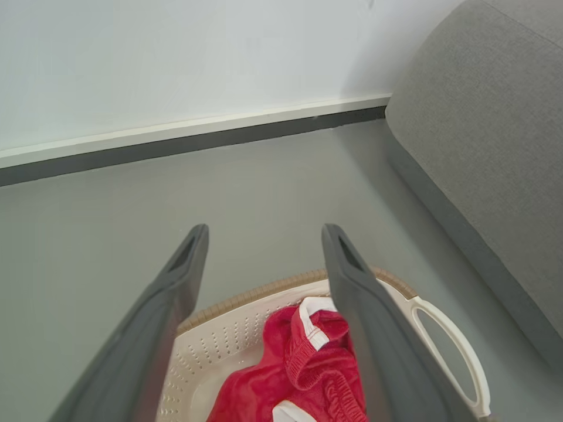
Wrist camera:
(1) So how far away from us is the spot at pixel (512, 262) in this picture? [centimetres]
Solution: 37.7 centimetres
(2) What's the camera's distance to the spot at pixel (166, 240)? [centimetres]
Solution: 44.6 centimetres
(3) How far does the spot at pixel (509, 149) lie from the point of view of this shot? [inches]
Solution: 14.0 inches
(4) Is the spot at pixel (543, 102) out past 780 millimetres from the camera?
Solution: No
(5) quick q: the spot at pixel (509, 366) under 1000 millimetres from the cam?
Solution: Yes
